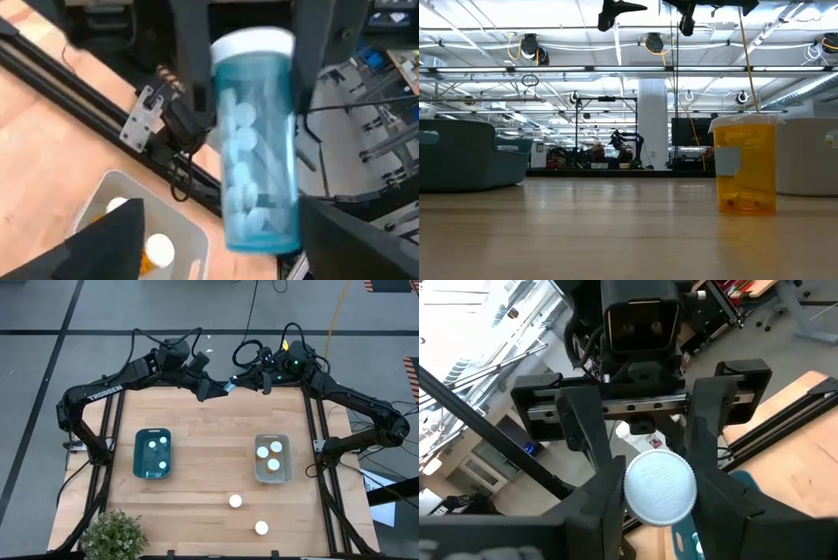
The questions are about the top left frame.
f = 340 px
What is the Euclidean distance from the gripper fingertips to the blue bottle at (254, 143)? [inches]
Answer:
1.0 inches
